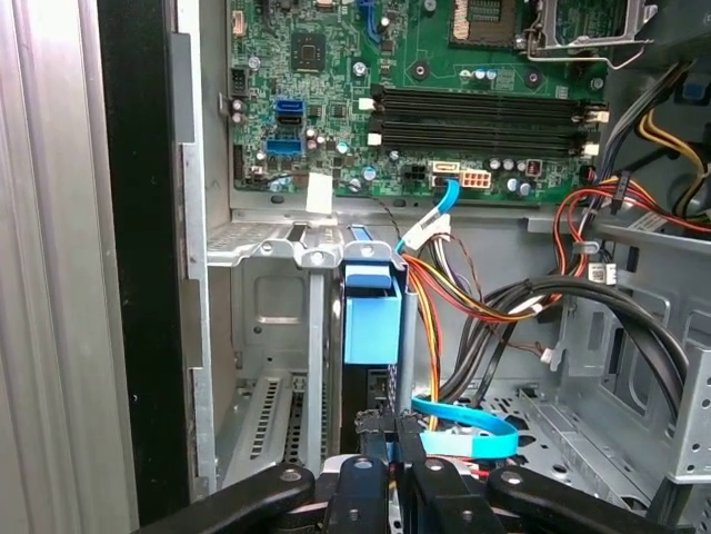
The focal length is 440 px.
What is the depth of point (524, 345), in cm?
34.3
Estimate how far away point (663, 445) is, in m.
0.234
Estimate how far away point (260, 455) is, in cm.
23.0
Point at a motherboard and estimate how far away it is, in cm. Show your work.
Location: (391, 97)
Edges: (231, 101), (601, 101)
Size in the image = 601 - 231 = 370 px
True size ~ 24.2 cm
Depth = focal length * true size / size in the image = 440 * 24.2 / 370 = 28.8 cm
